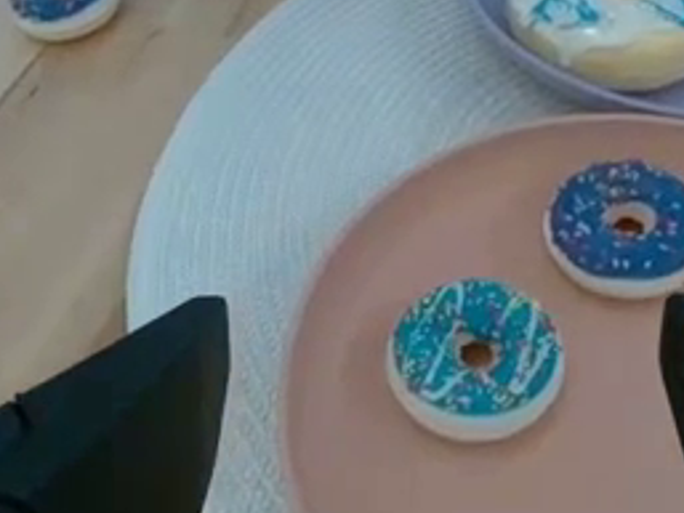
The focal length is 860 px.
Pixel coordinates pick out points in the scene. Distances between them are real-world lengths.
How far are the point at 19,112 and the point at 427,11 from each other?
0.175m

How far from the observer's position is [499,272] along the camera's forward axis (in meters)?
0.269

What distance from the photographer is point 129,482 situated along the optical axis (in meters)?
0.077

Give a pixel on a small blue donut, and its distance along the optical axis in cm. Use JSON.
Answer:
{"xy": [477, 354], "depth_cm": 24.7}

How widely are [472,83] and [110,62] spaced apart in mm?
154

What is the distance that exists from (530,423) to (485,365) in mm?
20

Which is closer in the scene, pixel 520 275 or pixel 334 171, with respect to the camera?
pixel 520 275

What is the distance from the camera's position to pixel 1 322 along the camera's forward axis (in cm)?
28.8

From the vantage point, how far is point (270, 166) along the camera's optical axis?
31.6 centimetres

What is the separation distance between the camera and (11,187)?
326mm

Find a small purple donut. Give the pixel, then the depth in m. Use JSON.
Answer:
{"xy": [621, 224], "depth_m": 0.267}

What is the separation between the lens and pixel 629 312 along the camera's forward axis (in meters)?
0.257

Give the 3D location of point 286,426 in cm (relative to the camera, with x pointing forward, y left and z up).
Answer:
(22.6, 1.4, -4.3)

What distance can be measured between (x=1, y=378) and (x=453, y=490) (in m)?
0.145

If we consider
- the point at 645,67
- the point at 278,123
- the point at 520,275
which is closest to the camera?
the point at 520,275

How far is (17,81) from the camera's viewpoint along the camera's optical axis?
0.365 m

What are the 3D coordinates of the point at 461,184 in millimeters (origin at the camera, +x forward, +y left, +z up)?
(278, -39, 24)

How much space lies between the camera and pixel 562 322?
0.257 metres

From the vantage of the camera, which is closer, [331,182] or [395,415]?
[395,415]
